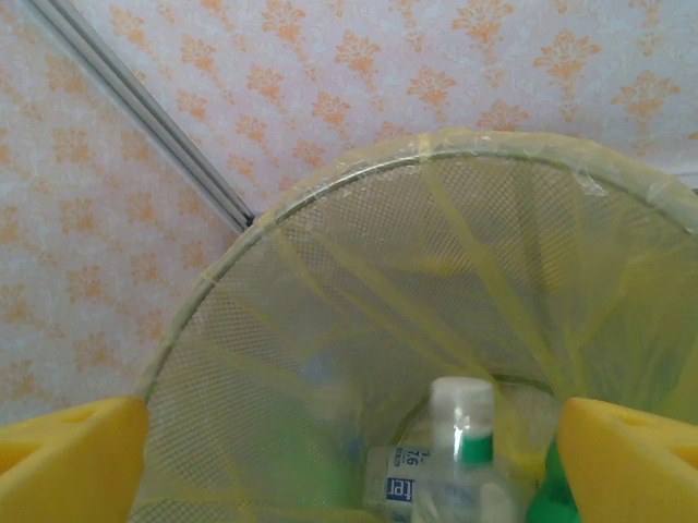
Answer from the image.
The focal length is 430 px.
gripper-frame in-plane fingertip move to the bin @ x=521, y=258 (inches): 4.0 right, 1.6 down
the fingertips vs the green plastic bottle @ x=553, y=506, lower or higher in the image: higher
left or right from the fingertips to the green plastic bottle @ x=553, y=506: right
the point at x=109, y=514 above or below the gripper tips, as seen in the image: below
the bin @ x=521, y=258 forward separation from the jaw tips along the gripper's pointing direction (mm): 164
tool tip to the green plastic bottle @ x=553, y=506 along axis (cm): 11.1
